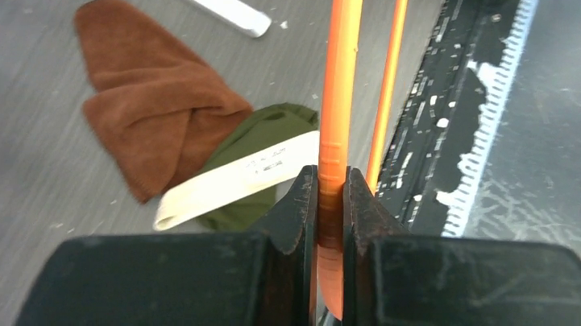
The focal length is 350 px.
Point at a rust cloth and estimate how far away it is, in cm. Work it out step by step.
Position in the image: (163, 112)
Opposite edges: (96, 134), (183, 43)
Size in the image = sqrt((183 - 96)**2 + (134 - 43)**2) = 126 px
True size ~ 15.0 cm
Depth = focal length * true size / size in the image = 350 * 15.0 / 126 = 41.7 cm
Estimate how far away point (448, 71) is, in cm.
48.4
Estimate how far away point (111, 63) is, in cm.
43.1
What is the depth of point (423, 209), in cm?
45.0
